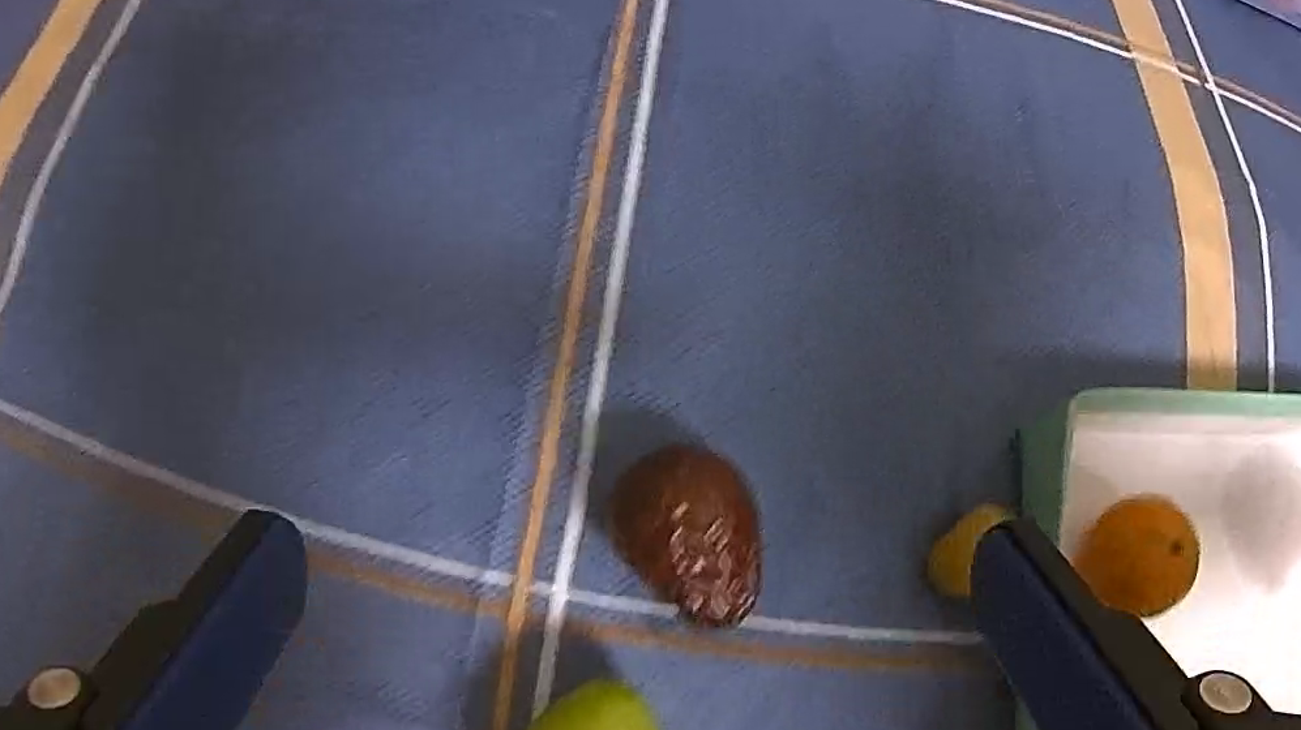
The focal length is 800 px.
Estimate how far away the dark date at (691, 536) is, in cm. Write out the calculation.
Actual size ≈ 3.3 cm
Edge pixels: (643, 582), (748, 483)
Apparent size = sqrt((748 - 643)^2 + (582 - 483)^2) = 144 px
Depth = focal length * actual size / apparent size = 800 * 3.3 / 144 = 18.3 cm
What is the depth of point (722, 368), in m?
0.213
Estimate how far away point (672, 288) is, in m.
0.220
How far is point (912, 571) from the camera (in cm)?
19.3
